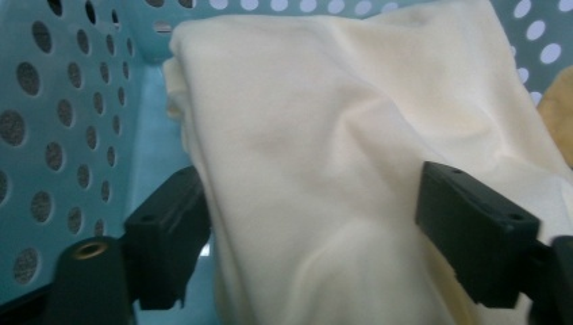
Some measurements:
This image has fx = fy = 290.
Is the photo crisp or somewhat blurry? Somewhat blurry
Depth comparison between the point located at (325,168) and point (180,222): which is farther? The point located at (325,168).
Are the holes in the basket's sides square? No, they are rounded.
Which is nearer to the camera, would you say: point (538,252) or the basket located at (60,122)? Point (538,252).
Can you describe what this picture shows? A pale cream piece of fabric lies in a blue-green plastic basket with round holes in its sides. The dark fingers of a gripper reach in from the lower left and lower right. Part of something tan is visible at the right edge.
